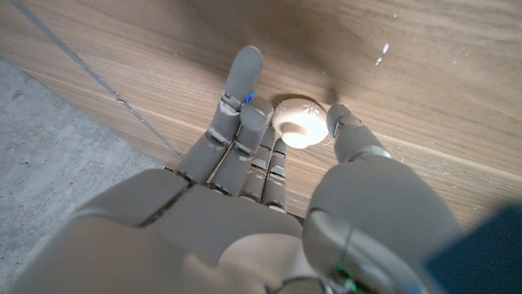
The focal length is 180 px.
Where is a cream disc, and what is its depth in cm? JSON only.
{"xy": [301, 121], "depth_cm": 15.1}
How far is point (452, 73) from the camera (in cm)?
9.9
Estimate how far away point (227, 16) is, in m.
0.114
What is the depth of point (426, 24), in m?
0.084
